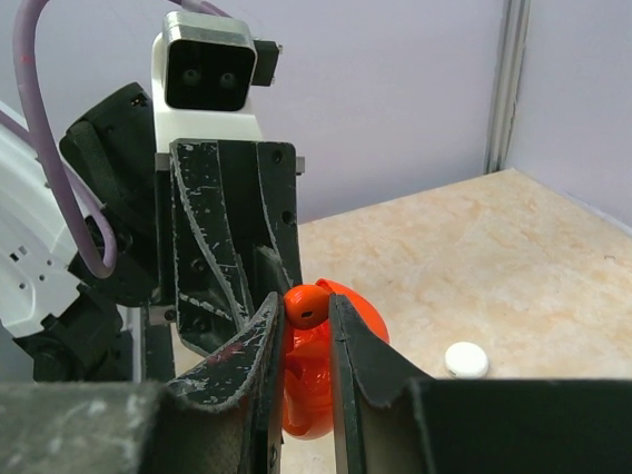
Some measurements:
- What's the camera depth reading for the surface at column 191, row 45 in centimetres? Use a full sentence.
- The depth of the surface at column 191, row 45 is 19.9 centimetres.
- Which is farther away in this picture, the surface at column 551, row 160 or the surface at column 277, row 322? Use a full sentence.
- Of the surface at column 551, row 160 and the surface at column 277, row 322, the one farther from the camera is the surface at column 551, row 160.
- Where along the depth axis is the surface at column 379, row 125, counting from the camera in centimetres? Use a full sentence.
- The surface at column 379, row 125 has a depth from the camera of 81.1 centimetres.
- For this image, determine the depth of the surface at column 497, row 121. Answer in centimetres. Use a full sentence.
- From the lens, the surface at column 497, row 121 is about 86.8 centimetres away.
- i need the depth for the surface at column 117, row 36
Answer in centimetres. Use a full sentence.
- The distance between the lens and the surface at column 117, row 36 is 59.9 centimetres.
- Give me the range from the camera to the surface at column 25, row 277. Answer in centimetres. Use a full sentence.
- The surface at column 25, row 277 appears at a camera distance of 39.6 centimetres.
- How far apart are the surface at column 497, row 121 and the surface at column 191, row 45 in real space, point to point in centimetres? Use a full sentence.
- Measured in 3D, the distance from the surface at column 497, row 121 to the surface at column 191, row 45 is 80.4 centimetres.
